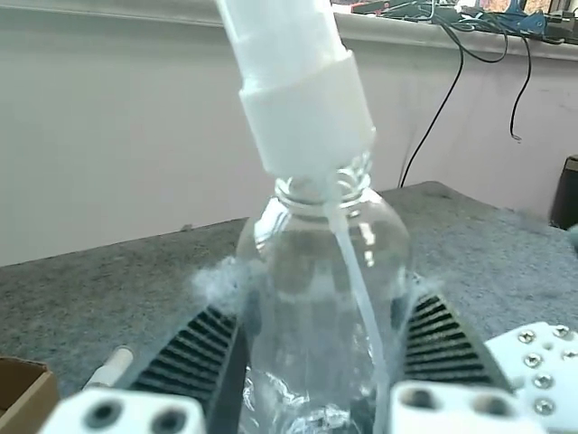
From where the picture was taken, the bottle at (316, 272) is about 101 mm away.
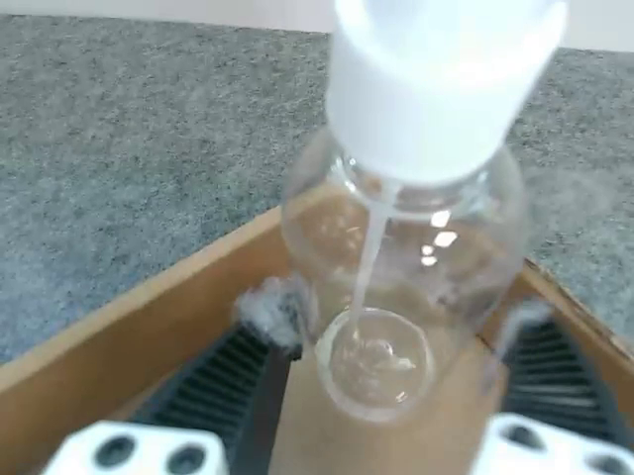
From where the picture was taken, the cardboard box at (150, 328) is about 123 mm away.
